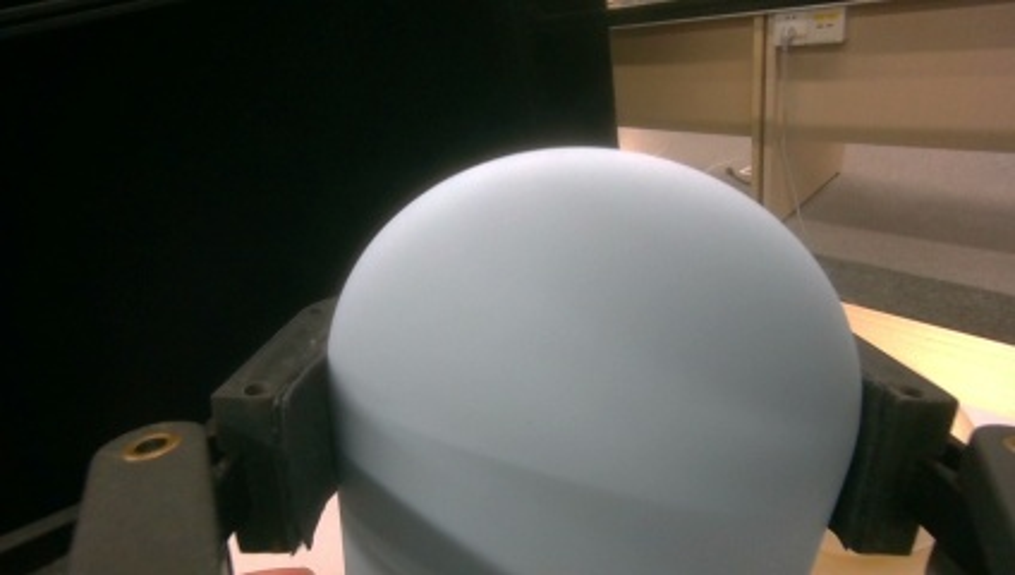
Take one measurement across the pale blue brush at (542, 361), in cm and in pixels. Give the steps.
Real size ~ 7.7 cm
Endpoints: (329, 361), (858, 361)
Apparent size = 858 - 329 = 529 px
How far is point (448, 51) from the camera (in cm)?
126.6
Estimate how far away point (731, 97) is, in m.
1.611
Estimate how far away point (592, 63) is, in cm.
128.0
